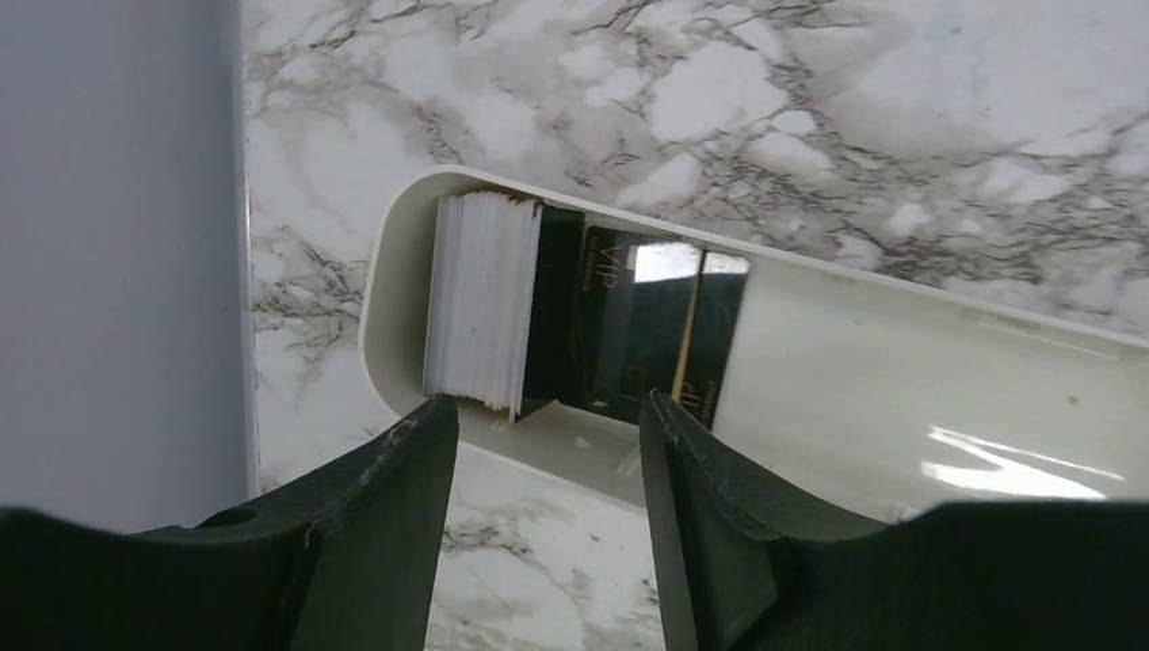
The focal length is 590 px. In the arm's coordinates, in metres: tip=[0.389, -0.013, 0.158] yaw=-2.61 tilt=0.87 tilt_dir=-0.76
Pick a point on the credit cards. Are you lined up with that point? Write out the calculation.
Credit cards: at (630, 319)
Spot straight below the gripper: (646, 361)
Error right in the image ≈ -0.007 m
Error up in the image ≈ 0.019 m
Image right, in the arm's axes = (cos(yaw), sin(yaw)) = (cos(-2.61), sin(-2.61)) = (-0.862, -0.507)
Image up, in the arm's axes = (-sin(yaw), cos(yaw)) = (0.507, -0.862)
Move = error right × image right + error up × image up = -0.007 × (-0.862, -0.507) + 0.019 × (0.507, -0.862) = (0.016, -0.013) m
Goal = tip + move = (0.389, -0.013) + (0.016, -0.013) = (0.405, -0.026) m
Length of the move = √(0.016² + (-0.013)²) = 0.021 m
Lined up (within 0.02 m)? 0.021 ≥ 0.02, so no
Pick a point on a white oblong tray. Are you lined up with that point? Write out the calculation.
White oblong tray: at (881, 380)
Spot straight below the gripper: (646, 361)
Error right in the image ≈ 0.099 m
Error up in the image ≈ -0.007 m
Image right, in the arm's axes = (cos(yaw), sin(yaw)) = (cos(-2.61), sin(-2.61)) = (-0.862, -0.507)
Image up, in the arm's axes = (-sin(yaw), cos(yaw)) = (0.507, -0.862)
Move = error right × image right + error up × image up = 0.099 × (-0.862, -0.507) + (-0.007) × (0.507, -0.862) = (-0.089, -0.044) m
Goal = tip + move = (0.389, -0.013) + (-0.089, -0.044) = (0.300, -0.057) m
Length of the move = √((-0.089)² + (-0.044)²) = 0.099 m
Lined up (within 0.02 m)? 0.099 ≥ 0.02, so no
